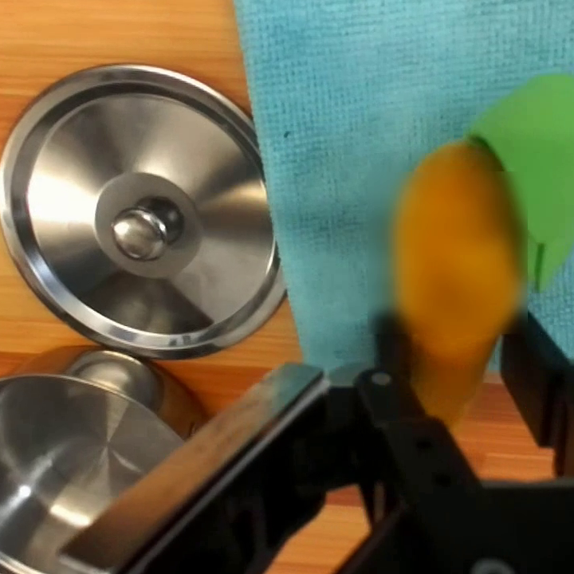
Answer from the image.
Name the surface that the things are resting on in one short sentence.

They are on a wood-grain surface, partly covered by a blue cloth.

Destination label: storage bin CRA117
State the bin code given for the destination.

Bin CRA117

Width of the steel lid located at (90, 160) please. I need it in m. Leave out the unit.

0.090

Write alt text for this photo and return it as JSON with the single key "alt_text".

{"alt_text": "A black gripper with a blurry orange object near its jaws, above a blue cloth, a shiny metal lid and a metal pot."}

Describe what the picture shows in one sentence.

A black gripper reaches over a wooden surface with a round metal lid, a metal pot, a blue cloth and a green item, while a blurred orange object appears near its jaws.

